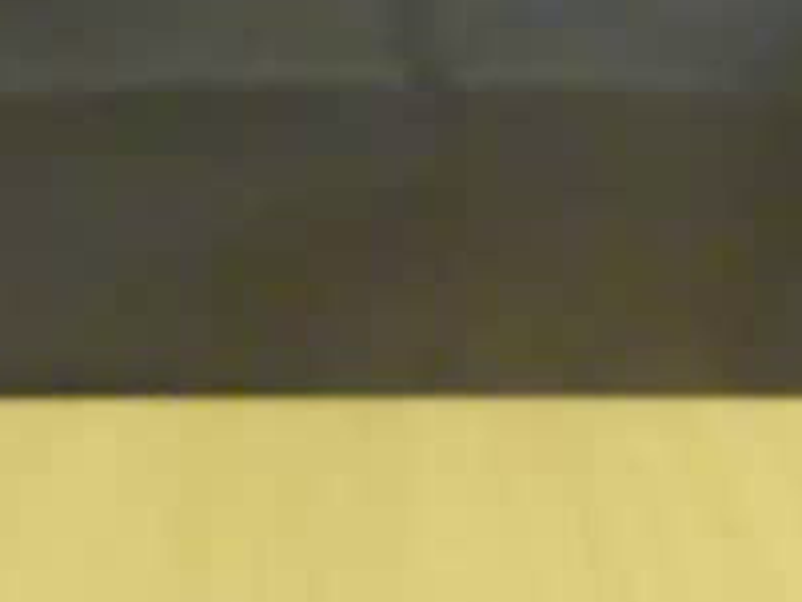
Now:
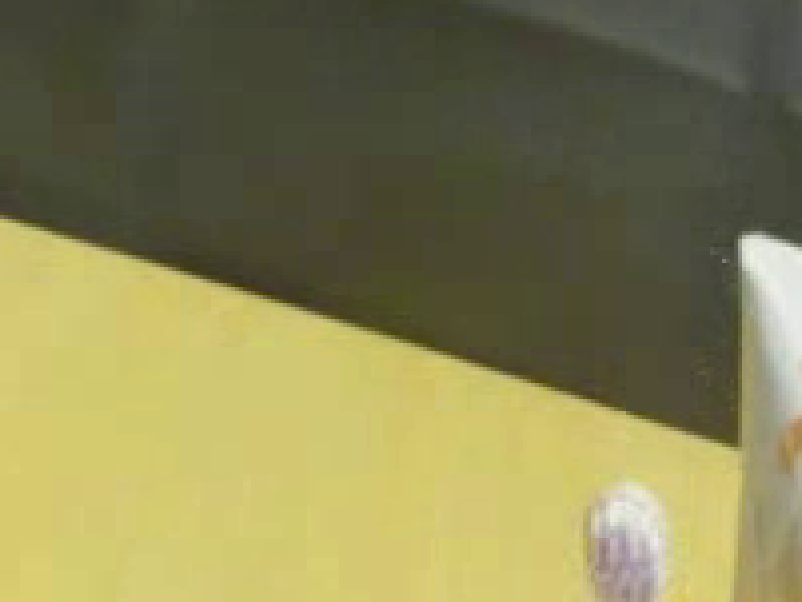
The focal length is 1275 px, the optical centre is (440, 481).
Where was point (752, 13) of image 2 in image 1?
[389, 16]
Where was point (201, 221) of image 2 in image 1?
[8, 346]
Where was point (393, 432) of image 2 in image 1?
[212, 479]
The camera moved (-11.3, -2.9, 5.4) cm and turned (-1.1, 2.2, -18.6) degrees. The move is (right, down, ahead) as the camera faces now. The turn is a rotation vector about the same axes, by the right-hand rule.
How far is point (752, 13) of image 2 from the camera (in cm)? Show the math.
Same point in image 1: (389, 16)
Lens distortion: too large to triangulate
Depth by eye ~ 58.1 cm
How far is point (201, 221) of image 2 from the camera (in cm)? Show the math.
Same point in image 1: (8, 346)
Lens distortion: too large to triangulate
Depth by eye ~ 66.1 cm
